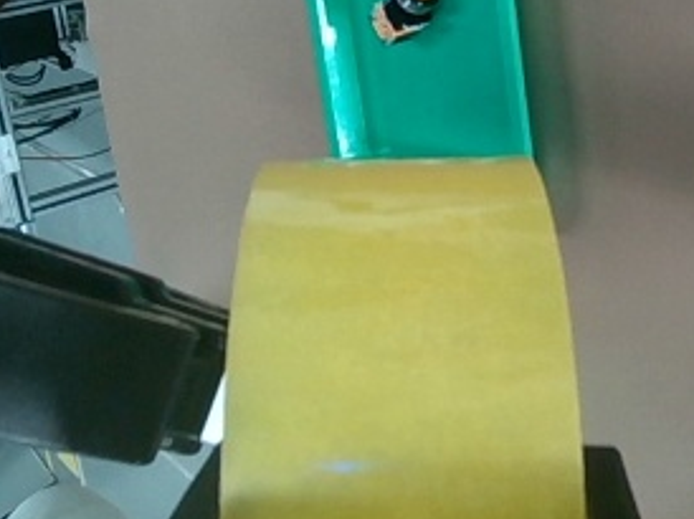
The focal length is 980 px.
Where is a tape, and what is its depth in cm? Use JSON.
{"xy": [401, 484], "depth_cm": 13.1}
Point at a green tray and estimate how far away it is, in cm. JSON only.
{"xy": [441, 92], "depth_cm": 83.9}
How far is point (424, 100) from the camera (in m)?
0.859
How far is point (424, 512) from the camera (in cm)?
13.0
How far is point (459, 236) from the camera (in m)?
0.149
